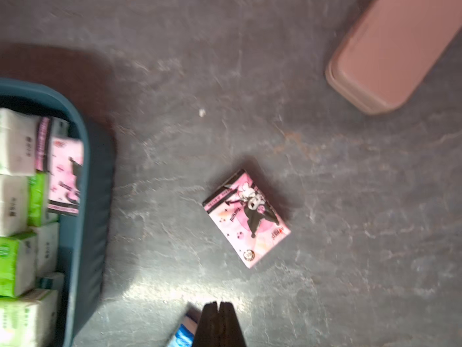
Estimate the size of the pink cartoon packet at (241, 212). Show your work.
Real size ≈ 7.3 cm
Opposite edges: (221, 185), (269, 250)
Size in the image = sqrt((269 - 221)^2 + (250 - 185)^2) = 81 px
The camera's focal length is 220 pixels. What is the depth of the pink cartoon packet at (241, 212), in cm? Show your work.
Distance from the camera = focal length * real size / size in the image = 220 * 7.3 / 81 = 19.8 cm
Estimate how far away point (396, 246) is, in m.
0.230
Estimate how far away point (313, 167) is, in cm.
23.1
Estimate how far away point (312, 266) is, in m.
0.238
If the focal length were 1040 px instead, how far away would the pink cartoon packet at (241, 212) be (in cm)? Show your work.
Distance from the camera = focal length * real size / size in the image = 1040 * 7.3 / 81 = 93.7 cm
